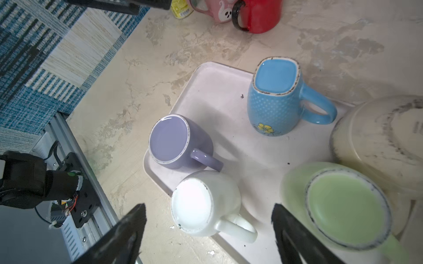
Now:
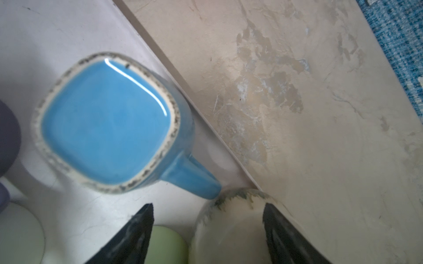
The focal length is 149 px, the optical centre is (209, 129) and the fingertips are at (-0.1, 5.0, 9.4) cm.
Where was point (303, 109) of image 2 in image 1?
[384, 47]
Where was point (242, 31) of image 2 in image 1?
[299, 36]
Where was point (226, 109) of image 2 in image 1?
[313, 80]
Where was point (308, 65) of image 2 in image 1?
[367, 20]
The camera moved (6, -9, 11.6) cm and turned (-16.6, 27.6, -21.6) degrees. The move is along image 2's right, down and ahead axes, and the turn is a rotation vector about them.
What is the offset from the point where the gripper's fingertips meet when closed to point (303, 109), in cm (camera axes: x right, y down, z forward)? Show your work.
In image 1: (384, 47)
Lens distortion: small, but non-square pixels can throw off triangulation
Depth by eye ≈ 20.4 cm
Right of the camera = (x − centre x) × depth / focal length = (303 − 209) × 20.4 / 149 = 12.9 cm
Down from the camera = (y − centre y) × depth / focal length = (109 − 129) × 20.4 / 149 = -2.7 cm
From the fingertips = (right, down, depth) − fingertips = (12.9, -2.7, 20.4) − (-0.1, 5.0, 9.4) = (13.0, -7.7, 11.0) cm
Is that point where the fingertips would close? no
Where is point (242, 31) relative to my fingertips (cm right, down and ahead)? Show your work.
In image 1: (299, 36)
Lens distortion: small, but non-square pixels can throw off triangulation
Depth by eye ≈ 19.2 cm
Right of the camera ≈ 4.3 cm
Down from the camera ≈ -11.9 cm
From the fingertips = (right, down, depth) − fingertips = (4.3, -11.9, 19.2) − (-0.1, 5.0, 9.4) = (4.4, -16.9, 9.8) cm
Is that point where the fingertips would close? no
